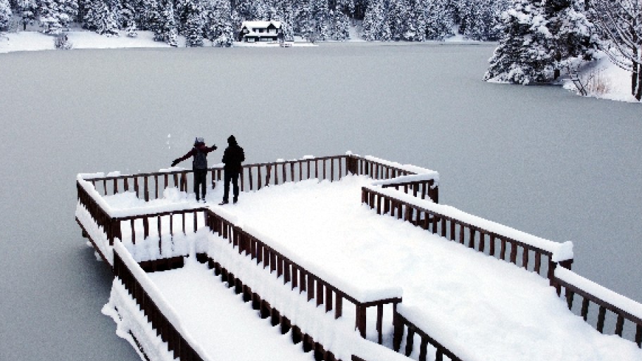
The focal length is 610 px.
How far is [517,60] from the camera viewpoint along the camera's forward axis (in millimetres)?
47654

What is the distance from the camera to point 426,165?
1986 cm

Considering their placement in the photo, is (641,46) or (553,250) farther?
(641,46)

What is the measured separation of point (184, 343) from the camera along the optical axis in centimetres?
625

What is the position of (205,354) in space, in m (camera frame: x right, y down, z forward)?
(-1.08, 1.61, 5.64)

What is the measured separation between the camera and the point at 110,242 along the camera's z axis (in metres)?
9.59

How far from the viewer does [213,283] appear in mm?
9415

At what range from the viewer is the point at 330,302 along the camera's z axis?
6904 millimetres

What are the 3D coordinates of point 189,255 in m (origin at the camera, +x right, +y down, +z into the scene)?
(-2.20, 1.25, 10.17)

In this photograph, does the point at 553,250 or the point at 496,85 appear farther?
the point at 496,85

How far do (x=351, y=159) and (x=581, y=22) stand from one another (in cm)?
3559

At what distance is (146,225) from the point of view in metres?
9.90

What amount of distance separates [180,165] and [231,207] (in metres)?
7.36

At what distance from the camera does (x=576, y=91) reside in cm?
4253

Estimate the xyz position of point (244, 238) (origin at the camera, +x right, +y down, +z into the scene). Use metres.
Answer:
(-1.12, 0.84, 8.91)

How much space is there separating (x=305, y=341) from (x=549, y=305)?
299 centimetres

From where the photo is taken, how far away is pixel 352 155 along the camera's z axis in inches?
590

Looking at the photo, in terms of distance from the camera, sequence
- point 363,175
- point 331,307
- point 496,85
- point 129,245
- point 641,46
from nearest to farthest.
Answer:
point 331,307
point 129,245
point 363,175
point 641,46
point 496,85

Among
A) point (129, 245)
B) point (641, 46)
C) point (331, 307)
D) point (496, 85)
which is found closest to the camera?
point (331, 307)

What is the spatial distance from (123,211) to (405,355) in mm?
5322

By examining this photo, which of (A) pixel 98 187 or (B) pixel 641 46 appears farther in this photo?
(B) pixel 641 46

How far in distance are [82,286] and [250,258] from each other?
10.6 ft

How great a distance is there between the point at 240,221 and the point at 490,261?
369cm
